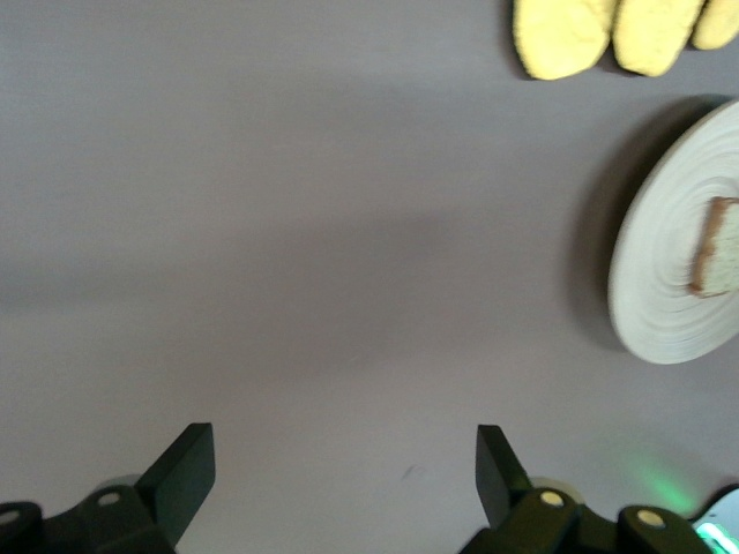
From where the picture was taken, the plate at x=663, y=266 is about 0.50 m away.
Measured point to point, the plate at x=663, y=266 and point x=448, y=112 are 0.32 m apart.
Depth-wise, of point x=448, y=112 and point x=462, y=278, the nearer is point x=448, y=112.
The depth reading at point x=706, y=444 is 0.72 m.
